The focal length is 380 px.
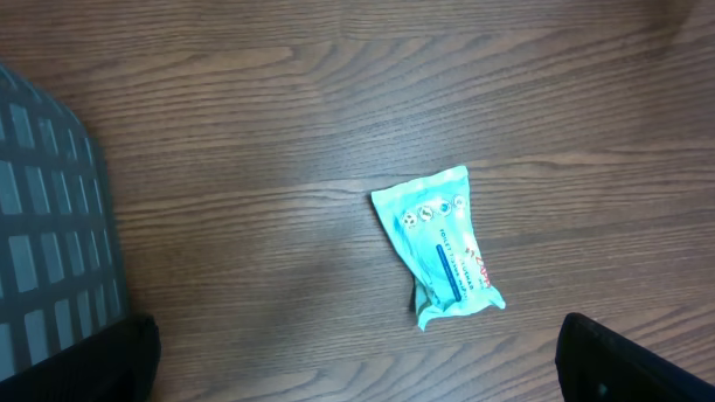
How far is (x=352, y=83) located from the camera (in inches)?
13.36

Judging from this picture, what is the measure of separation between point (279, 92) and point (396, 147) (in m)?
0.114

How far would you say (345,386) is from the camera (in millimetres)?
333

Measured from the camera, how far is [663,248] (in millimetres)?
376

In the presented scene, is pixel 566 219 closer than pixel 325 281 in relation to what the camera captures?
No

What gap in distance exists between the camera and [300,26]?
0.335m

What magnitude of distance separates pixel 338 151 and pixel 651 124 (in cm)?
31.4

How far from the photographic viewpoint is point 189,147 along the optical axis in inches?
12.60

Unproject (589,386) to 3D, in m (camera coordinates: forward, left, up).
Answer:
(0.076, -0.046, -0.037)

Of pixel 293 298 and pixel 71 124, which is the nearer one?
pixel 71 124

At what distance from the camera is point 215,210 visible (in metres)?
0.322

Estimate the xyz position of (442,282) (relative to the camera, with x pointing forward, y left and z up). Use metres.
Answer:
(0.322, -0.072, -0.069)

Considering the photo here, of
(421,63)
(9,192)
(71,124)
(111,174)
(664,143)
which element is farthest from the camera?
(664,143)

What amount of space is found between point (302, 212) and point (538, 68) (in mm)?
262

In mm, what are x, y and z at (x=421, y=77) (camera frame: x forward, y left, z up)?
(348, -58, 113)

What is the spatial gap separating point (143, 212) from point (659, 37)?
51.8cm

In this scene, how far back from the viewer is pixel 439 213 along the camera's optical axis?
1.063 feet

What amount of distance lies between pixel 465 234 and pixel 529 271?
88mm

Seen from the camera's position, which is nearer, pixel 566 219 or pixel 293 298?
pixel 293 298

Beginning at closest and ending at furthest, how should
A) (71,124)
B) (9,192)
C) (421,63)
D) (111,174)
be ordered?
1. (9,192)
2. (71,124)
3. (111,174)
4. (421,63)

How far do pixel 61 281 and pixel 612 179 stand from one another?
45.1cm

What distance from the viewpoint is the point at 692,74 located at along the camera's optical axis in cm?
38.4

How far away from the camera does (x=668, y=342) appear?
0.375 m
